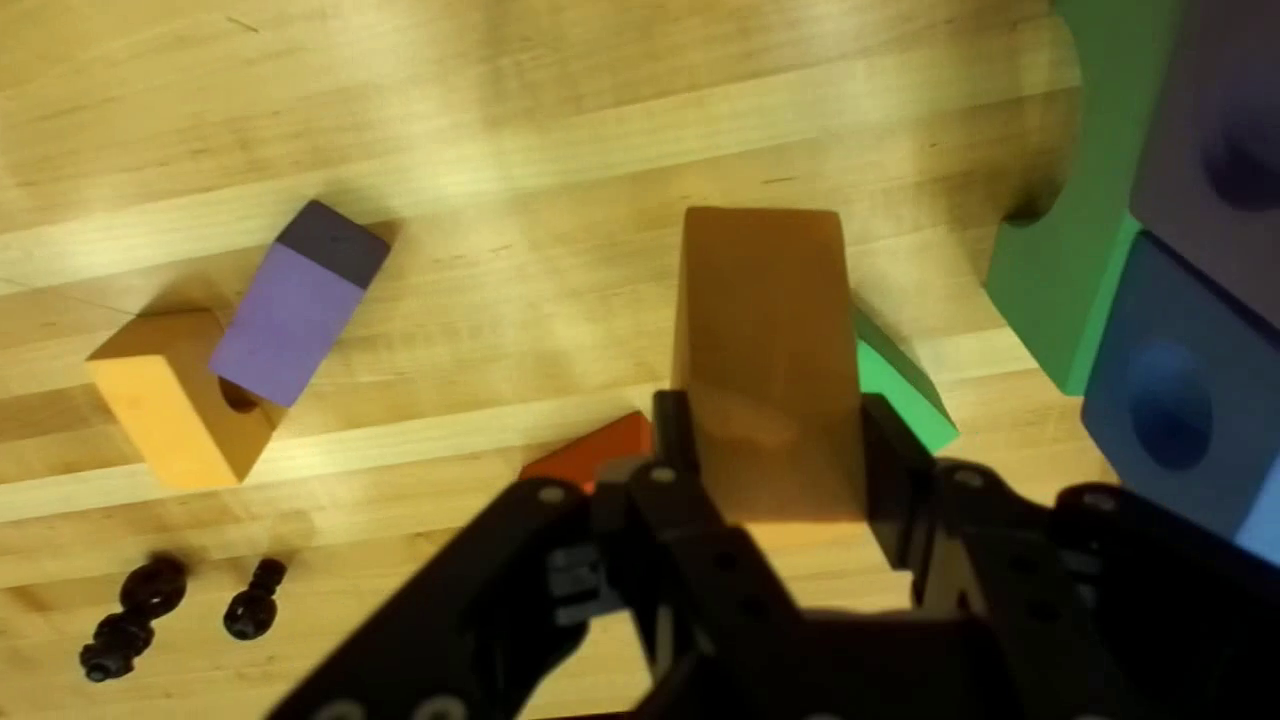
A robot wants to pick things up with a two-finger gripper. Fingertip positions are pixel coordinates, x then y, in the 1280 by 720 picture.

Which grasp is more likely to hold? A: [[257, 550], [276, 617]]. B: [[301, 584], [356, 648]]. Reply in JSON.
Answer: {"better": "A", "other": "slips"}

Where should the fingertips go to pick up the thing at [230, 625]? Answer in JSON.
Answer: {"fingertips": [[229, 580], [303, 591]]}

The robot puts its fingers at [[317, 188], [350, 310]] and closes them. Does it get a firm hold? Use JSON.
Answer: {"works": false, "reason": "finger_hits_object"}

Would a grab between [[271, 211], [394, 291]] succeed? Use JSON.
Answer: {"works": true}

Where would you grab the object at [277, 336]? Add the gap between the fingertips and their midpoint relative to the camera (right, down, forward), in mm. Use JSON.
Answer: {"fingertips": [[244, 257], [373, 330]], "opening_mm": 59, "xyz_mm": [-143, -28, 318]}

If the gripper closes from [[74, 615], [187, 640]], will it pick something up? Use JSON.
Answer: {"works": true}

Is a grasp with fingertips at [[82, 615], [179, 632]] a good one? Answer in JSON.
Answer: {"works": true}

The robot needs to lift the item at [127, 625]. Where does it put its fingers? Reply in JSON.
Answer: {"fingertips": [[64, 596], [196, 645]]}

